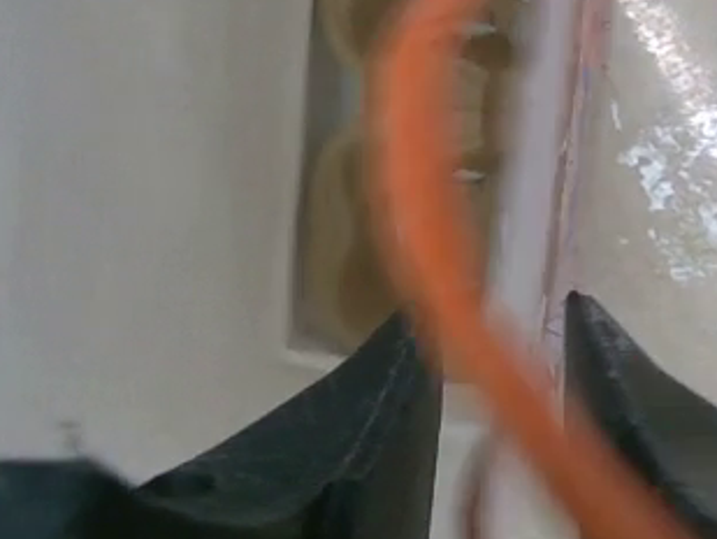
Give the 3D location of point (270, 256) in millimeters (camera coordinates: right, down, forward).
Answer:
(-38, -6, 416)

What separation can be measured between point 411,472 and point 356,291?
0.302m

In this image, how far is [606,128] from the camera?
14.84 inches

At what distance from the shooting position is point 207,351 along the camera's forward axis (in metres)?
0.283

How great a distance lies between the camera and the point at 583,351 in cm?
11.5

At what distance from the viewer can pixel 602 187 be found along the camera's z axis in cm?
38.3

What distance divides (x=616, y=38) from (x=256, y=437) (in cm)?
32.1

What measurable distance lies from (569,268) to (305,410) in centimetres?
31.0

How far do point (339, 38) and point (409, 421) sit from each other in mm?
307

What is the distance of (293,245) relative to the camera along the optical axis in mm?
418

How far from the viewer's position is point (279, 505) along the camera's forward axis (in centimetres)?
6.8

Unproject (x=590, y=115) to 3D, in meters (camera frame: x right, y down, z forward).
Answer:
(0.098, -0.065, 0.376)

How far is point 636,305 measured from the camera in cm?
39.0

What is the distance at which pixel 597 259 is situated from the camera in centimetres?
39.0

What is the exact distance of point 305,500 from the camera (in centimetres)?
6.9

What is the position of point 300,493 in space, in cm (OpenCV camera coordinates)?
(-0.4, 1.7, 7.2)

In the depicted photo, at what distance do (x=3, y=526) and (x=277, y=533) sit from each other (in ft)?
0.056

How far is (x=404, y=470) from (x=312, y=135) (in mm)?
317
